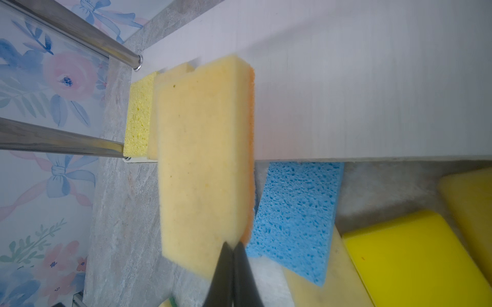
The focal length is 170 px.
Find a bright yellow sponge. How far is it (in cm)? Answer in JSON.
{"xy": [142, 87], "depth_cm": 27.9}
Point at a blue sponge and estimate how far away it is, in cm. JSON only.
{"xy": [294, 220], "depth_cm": 17.3}
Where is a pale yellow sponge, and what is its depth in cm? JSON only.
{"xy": [205, 101], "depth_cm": 9.6}
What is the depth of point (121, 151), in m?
0.292
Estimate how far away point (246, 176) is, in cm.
8.8
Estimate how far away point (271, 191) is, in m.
0.198
